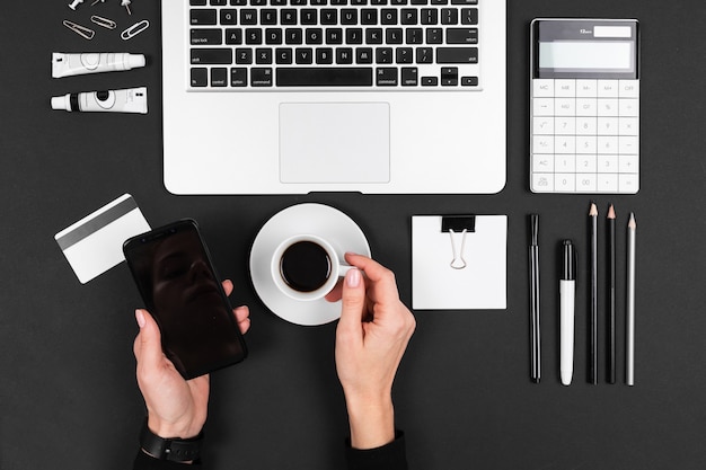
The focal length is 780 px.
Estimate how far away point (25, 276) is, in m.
0.753
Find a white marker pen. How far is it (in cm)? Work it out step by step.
Position in the image: (567, 312)
Edges: (565, 384), (568, 240)
Span in pixels = √((568 - 565)² + (384 - 240)²) = 144 px
Actual span ≈ 13.8 cm
Depth = focal length × actual span / span in pixels = 780 × 13.8 / 144 = 74.8 cm
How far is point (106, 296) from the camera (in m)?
0.755
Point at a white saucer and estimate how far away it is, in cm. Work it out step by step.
Position in the image: (291, 228)
Edges: (276, 315), (326, 205)
Span in pixels = √((326 - 276)² + (315 - 205)²) = 121 px
Actual span ≈ 11.5 cm
Depth = focal length × actual span / span in pixels = 780 × 11.5 / 121 = 74.1 cm
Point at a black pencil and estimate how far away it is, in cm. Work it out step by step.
Position in the image: (594, 296)
Edges: (592, 202), (592, 382)
Span in pixels = 382 - 202 = 180 px
Actual span ≈ 17.4 cm
Depth = focal length × actual span / span in pixels = 780 × 17.4 / 180 = 75.4 cm
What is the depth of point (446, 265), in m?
0.752
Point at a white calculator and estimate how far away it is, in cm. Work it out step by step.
Position in the image: (584, 106)
Edges: (584, 20), (584, 192)
Span in pixels = 192 - 20 = 172 px
Actual span ≈ 16.4 cm
Depth = focal length × actual span / span in pixels = 780 × 16.4 / 172 = 74.4 cm
